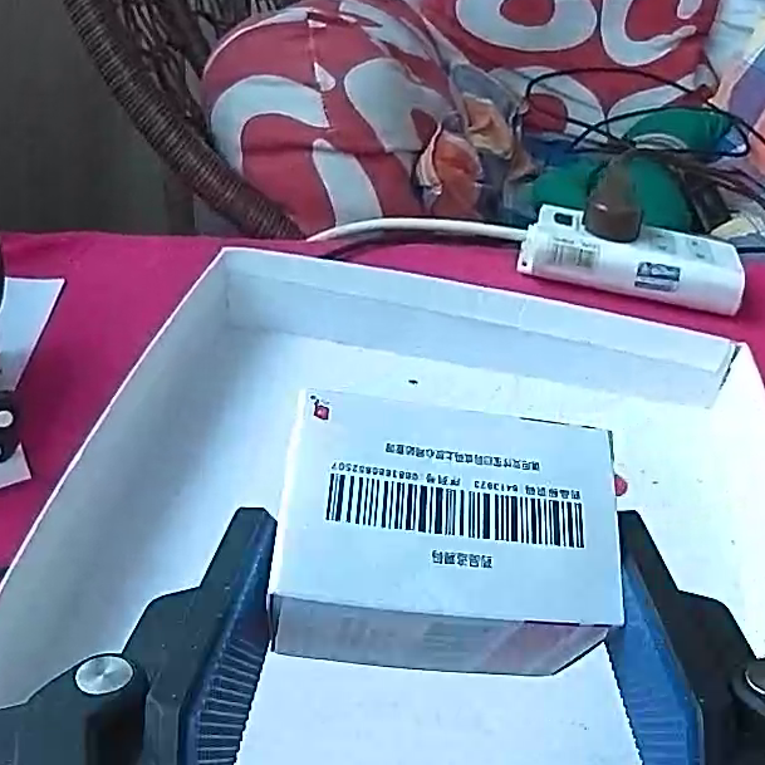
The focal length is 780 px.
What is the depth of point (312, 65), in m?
0.460
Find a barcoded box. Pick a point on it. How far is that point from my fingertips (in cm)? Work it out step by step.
Where the fingertips would meet: pixel (431, 548), depth ≈ 13.1 cm
Barcoded box: pixel (432, 535), depth ≈ 9.8 cm
Forward = object depth - fingertip depth = 9.8 - 13.1 = -3.3 cm
Right of the fingertips ≈ 0.0 cm
Down from the fingertips ≈ -1.0 cm
Distance = √(forward² + right² + down²) = √((-3.3)² + 0.0² + (-1.0)²) = 3.4 cm
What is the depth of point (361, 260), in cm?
43.5
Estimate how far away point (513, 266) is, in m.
0.445
